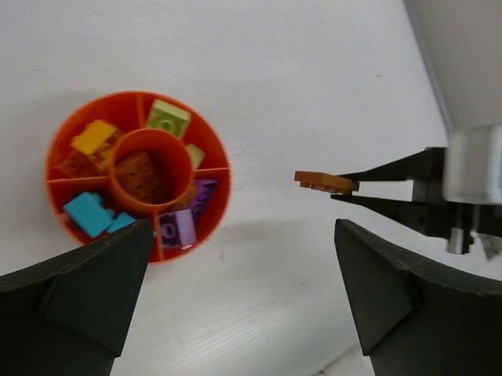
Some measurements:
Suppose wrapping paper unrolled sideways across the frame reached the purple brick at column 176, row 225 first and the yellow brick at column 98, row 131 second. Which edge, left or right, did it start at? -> right
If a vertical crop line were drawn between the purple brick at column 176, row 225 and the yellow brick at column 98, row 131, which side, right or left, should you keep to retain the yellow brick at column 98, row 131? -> left
